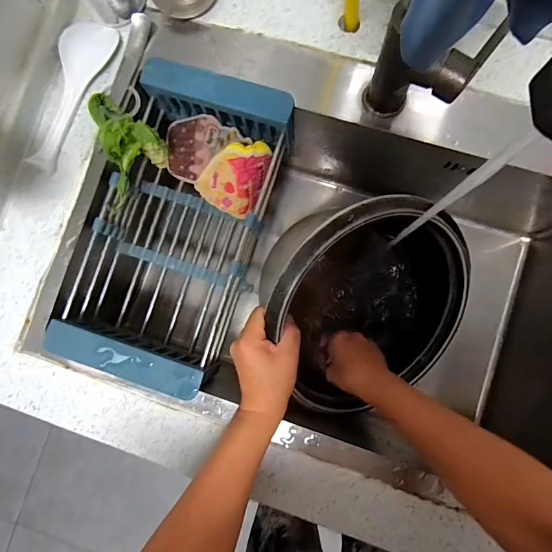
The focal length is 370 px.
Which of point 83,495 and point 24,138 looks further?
point 83,495

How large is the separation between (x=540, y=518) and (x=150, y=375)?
1.227ft

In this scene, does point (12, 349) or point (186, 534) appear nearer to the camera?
point (186, 534)

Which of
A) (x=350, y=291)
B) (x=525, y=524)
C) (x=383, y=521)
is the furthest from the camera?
(x=350, y=291)

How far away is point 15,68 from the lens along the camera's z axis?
0.42 meters

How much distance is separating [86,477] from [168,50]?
1296 millimetres

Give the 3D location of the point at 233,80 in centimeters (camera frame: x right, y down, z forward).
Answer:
(-5.2, -23.7, 45.3)

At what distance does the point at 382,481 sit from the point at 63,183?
50.2cm

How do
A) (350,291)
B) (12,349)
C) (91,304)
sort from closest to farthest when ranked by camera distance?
(12,349)
(91,304)
(350,291)

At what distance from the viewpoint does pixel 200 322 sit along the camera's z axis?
1.675ft

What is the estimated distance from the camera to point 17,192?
453 mm

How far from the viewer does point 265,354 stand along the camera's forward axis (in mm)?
377

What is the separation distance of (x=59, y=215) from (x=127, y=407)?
0.24m

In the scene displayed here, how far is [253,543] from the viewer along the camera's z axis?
29.56 inches

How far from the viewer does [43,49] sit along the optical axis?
451 millimetres

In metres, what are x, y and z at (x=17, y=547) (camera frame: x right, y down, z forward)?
(-0.846, 0.889, 1.221)

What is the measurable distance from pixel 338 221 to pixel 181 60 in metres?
0.29

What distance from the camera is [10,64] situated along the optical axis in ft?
1.36

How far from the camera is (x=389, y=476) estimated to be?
39.5cm

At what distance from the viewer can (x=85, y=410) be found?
0.42 metres

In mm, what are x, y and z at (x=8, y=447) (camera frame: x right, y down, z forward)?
(-911, 583, 1267)

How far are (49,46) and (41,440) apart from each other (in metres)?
1.27

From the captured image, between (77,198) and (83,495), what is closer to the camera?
(77,198)
